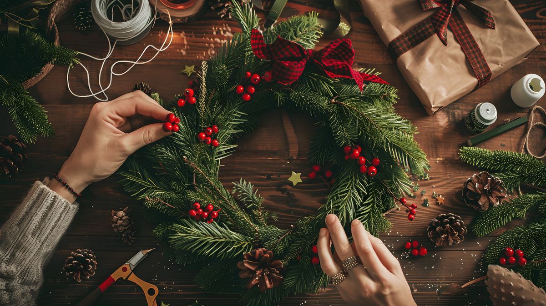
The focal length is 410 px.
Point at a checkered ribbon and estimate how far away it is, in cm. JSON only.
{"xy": [300, 57], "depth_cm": 56.9}
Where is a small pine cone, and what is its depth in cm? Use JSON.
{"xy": [447, 229], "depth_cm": 63.4}
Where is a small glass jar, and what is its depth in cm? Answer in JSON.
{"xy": [480, 117], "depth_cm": 64.4}
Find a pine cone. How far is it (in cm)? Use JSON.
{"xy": [261, 269], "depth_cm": 56.1}
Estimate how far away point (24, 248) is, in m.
0.592
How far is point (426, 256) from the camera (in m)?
0.658
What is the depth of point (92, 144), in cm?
59.6
